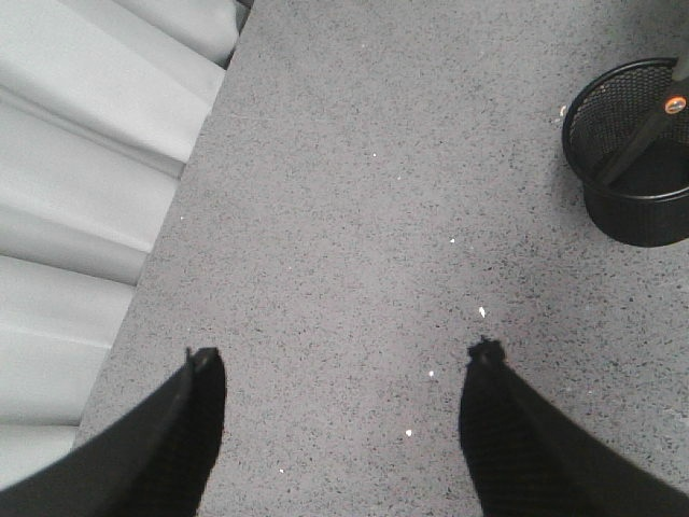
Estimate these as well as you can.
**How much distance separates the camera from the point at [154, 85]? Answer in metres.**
0.564m

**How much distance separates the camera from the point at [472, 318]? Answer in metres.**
0.408m

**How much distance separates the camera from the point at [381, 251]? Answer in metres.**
0.464m

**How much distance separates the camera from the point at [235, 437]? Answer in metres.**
0.470m

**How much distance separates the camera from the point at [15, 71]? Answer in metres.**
0.470m

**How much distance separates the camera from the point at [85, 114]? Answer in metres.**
0.531m

